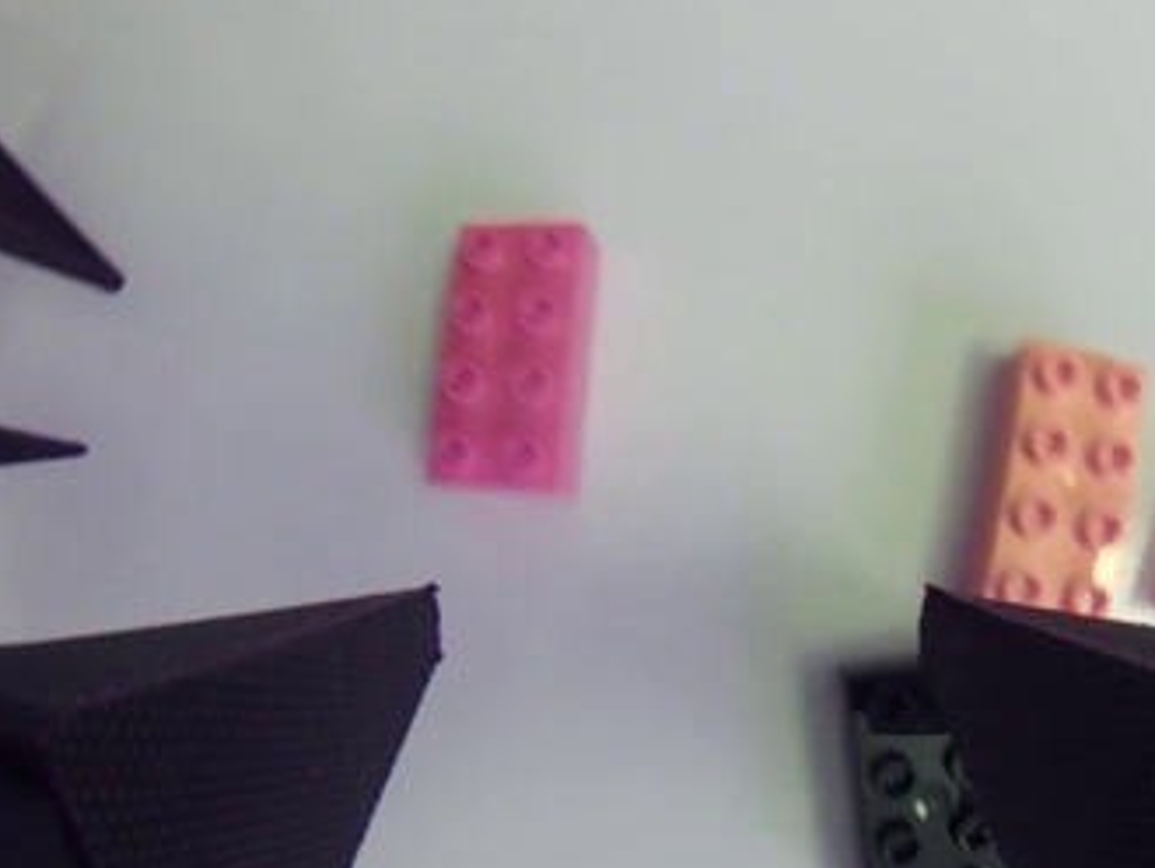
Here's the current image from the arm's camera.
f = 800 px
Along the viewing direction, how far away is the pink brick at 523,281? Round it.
around 18 cm
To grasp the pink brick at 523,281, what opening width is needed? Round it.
around 3 cm
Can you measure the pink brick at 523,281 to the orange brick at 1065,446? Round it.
around 12 cm
